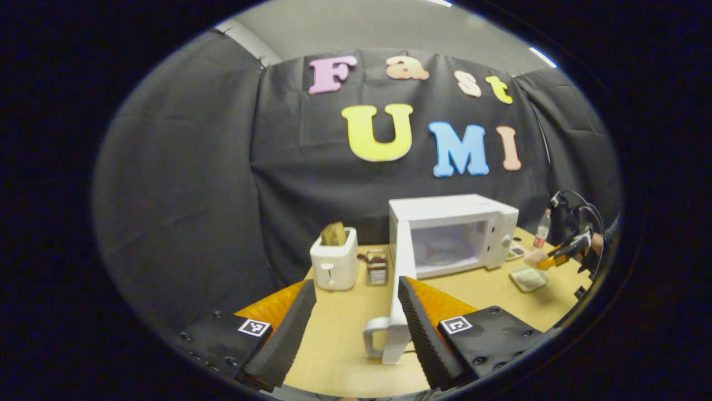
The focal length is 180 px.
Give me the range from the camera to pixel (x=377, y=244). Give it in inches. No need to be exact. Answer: 35
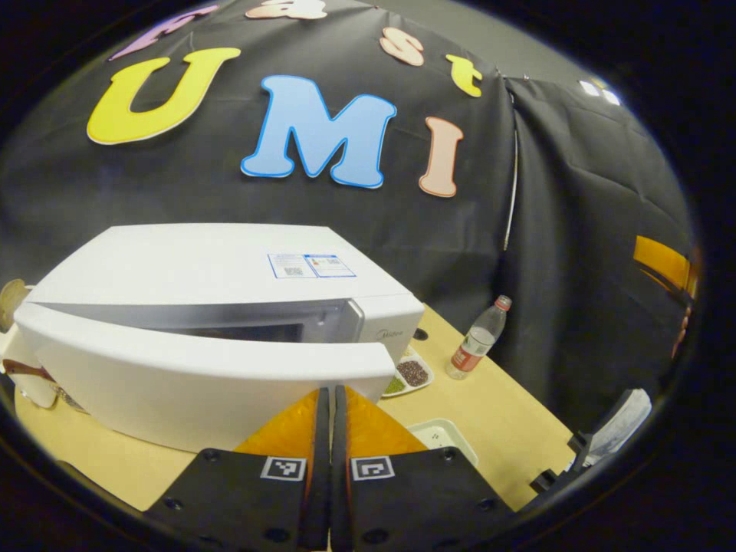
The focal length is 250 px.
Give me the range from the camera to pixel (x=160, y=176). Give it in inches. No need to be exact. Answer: 13
